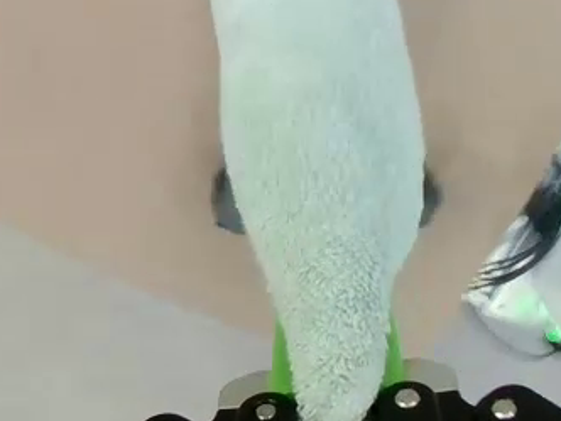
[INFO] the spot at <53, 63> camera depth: 58.9 cm
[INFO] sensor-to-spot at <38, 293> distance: 186.0 cm
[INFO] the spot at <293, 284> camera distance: 12.7 cm
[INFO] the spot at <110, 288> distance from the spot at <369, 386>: 179.4 cm
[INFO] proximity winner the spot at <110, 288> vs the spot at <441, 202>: The spot at <441, 202>
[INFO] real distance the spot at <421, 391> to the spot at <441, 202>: 52.9 cm
